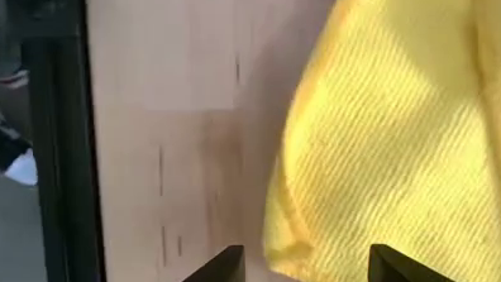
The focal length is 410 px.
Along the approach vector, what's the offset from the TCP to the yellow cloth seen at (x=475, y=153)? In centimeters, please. 3.8cm
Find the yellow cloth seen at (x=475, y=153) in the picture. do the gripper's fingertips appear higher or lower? Lower
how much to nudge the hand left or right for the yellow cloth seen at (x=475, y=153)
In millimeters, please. Right by 57mm
